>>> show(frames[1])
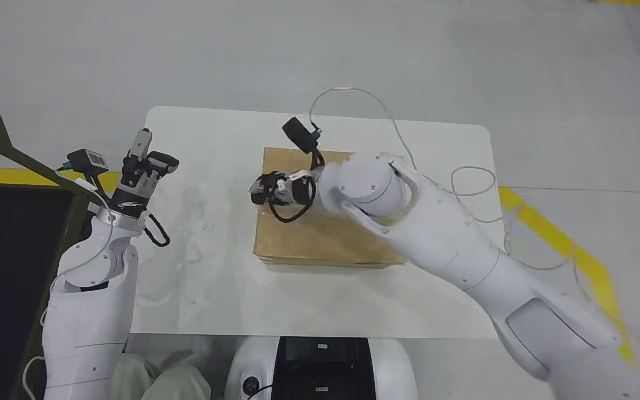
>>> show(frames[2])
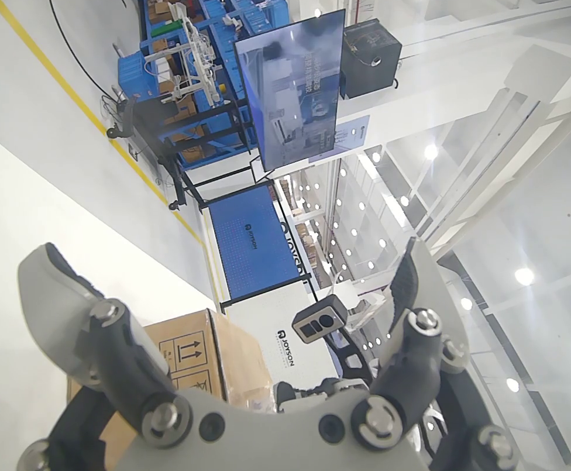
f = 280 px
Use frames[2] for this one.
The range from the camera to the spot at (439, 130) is 4.66 metres.
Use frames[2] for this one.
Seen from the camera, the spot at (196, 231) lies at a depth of 3.46 metres.
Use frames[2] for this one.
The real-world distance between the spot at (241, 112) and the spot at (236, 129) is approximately 0.15 metres.
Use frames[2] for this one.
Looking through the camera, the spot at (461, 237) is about 5.43 metres away.
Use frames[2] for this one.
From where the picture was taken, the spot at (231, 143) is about 3.14 metres away.
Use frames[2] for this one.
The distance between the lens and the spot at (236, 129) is 2.54 metres.
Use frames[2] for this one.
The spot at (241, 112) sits 2.49 metres from the camera.
